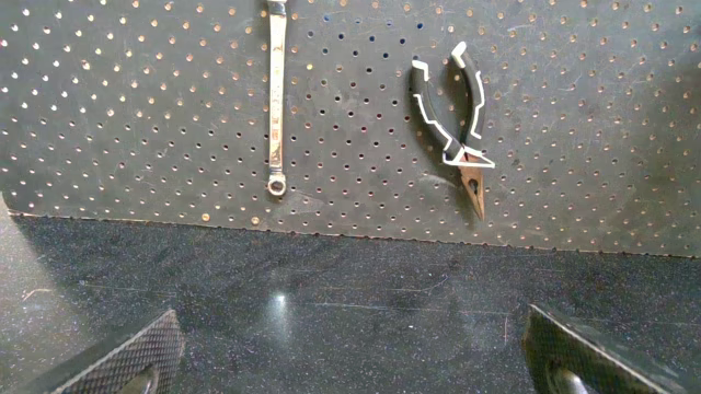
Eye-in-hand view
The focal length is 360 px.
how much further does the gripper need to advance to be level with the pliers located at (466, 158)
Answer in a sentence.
Ignoring sideways offset, the pliers located at (466, 158) is ahead of the fingertips along the approach axis by 24.5 centimeters.
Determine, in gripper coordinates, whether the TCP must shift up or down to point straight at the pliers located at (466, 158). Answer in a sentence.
In the end effector's frame, the vertical direction toward the pliers located at (466, 158) is down.
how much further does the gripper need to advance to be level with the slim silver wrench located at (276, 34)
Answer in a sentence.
Ignoring sideways offset, the slim silver wrench located at (276, 34) is ahead of the fingertips along the approach axis by 24.5 centimeters.
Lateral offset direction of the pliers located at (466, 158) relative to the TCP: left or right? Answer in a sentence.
From the hand's current position, the pliers located at (466, 158) is to the right.
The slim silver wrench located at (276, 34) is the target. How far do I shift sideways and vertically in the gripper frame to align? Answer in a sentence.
The in-plane displacement from the gripper axis to the slim silver wrench located at (276, 34) amounts to 7.0 centimeters to the left and 6.5 centimeters up.
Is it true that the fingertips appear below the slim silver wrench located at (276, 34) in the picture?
Yes.
